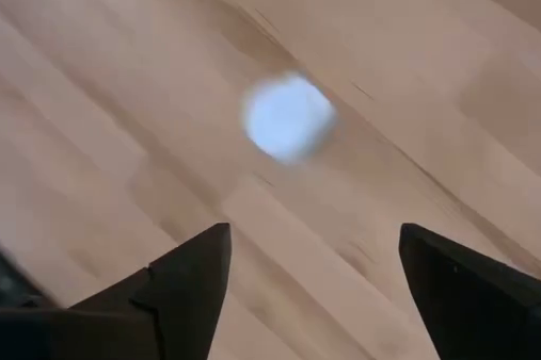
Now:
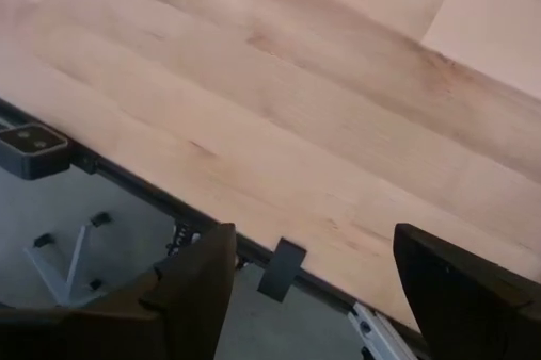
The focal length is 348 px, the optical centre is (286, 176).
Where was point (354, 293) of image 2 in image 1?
out of view
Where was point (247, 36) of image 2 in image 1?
[251, 307]
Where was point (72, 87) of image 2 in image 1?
[80, 275]
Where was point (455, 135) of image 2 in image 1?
out of view
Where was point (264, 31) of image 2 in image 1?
[266, 310]
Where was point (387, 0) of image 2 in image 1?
[369, 331]
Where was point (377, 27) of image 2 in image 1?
[356, 345]
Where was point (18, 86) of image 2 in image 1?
[28, 251]
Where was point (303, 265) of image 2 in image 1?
out of view
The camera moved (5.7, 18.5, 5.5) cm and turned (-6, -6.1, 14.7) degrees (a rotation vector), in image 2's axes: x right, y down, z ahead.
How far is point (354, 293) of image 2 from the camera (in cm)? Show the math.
Same point in image 1: out of view, so can't triangulate
Estimated depth ≈ 29.2 cm
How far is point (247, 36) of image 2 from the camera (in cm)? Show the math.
Same point in image 1: (251, 307)
Lens distortion: small
With the camera's turn undone = (251, 307) rotated by (6, 6.1, -14.7) degrees = (317, 267)
Shift in y = 267 − 36 = 231 px
Pixels from centre = 267 − 176 = 91 px
Depth = (focal length × move down − pixels from centre × move ahead) / shift = (348 × 18.5 − 91 × 5.5) / 231 = (6438 − 500.5) / 231 = 5937.5 / 231 = 25.7 cm
